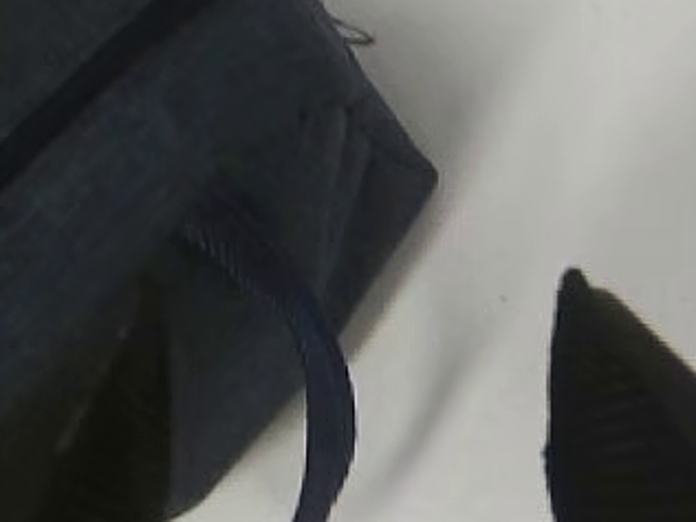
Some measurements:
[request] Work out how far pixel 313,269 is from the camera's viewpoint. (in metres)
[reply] about 0.330 metres
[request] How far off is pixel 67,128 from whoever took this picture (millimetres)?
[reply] about 288 millimetres
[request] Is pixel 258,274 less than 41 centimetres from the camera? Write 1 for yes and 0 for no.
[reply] 1
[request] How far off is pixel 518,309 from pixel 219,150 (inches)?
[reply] about 7.7 inches
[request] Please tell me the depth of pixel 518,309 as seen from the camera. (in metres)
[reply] about 0.444 metres
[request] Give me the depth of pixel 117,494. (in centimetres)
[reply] about 10.1 centimetres
